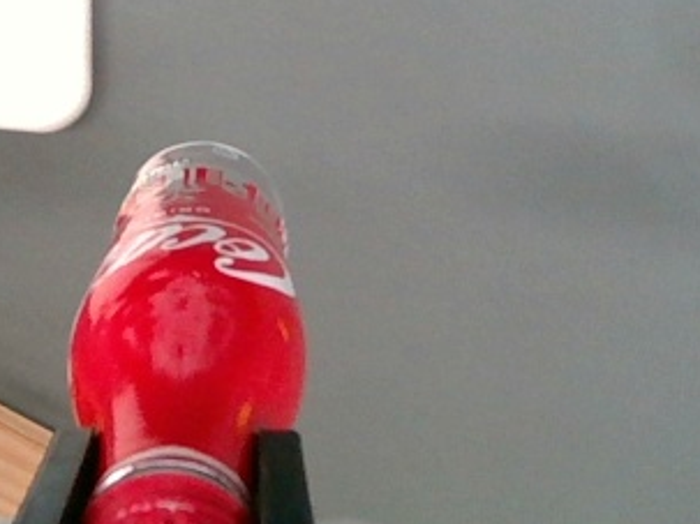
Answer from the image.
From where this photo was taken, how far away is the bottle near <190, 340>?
Estimated at 16.0 cm.
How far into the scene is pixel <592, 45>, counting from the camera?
53.2 cm.
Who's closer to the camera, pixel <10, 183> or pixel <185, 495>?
That would be pixel <185, 495>.
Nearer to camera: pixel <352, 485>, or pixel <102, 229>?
Pixel <102, 229> is nearer.
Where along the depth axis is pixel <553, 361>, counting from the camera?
62.9 cm from the camera.
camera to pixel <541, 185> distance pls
It's roughly 57.0 cm from the lens.
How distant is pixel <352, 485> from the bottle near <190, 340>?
My estimate is 53.2 cm.
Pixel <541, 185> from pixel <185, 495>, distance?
Somewhere around 47.2 cm.
